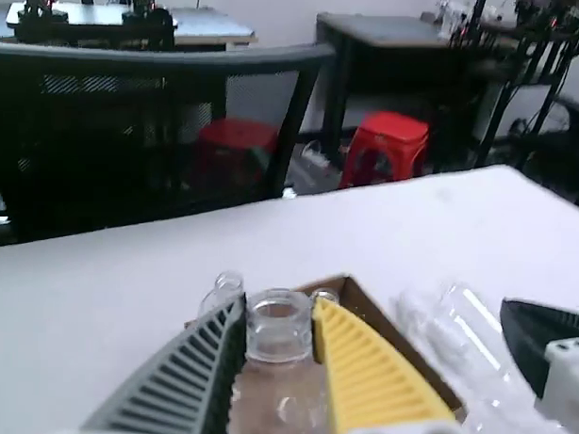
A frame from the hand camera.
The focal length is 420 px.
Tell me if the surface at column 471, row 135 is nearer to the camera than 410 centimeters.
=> Yep
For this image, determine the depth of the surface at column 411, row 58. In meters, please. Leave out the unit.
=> 2.308
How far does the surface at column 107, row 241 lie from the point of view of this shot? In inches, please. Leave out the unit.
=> 19.1
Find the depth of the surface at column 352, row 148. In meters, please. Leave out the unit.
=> 1.851
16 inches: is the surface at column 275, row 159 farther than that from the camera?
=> Yep
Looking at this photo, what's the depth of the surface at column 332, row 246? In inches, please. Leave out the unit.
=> 20.4
